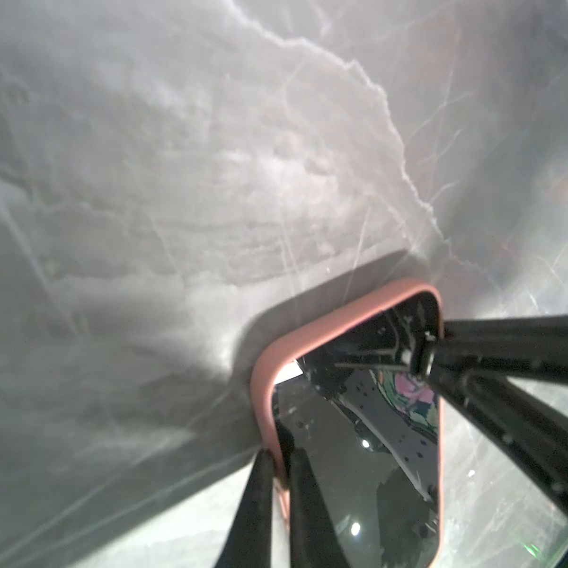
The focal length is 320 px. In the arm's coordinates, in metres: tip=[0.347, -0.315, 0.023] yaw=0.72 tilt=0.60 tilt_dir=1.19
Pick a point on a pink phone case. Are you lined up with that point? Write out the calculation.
Pink phone case: at (348, 316)
Where the gripper would land if it went straight down: (267, 452)
Gap right in the image ≈ 0.026 m
Gap up in the image ≈ 0.040 m
Image right, in the arm's axes = (cos(yaw), sin(yaw)) = (cos(0.72), sin(0.72)) = (0.752, 0.659)
Image up, in the arm's axes = (-sin(yaw), cos(yaw)) = (-0.659, 0.752)
Move = gap right * image right + gap up * image up = 0.026 * (0.752, 0.659) + 0.040 * (-0.659, 0.752) = (-0.007, 0.047) m
Target = tip + move = (0.347, -0.315) + (-0.007, 0.047) = (0.340, -0.268) m
Length of the move = sqrt((-0.007)^2 + 0.047^2) = 0.048 m
Lined up (within 0.02 m)? 0.048 >= 0.02, so no
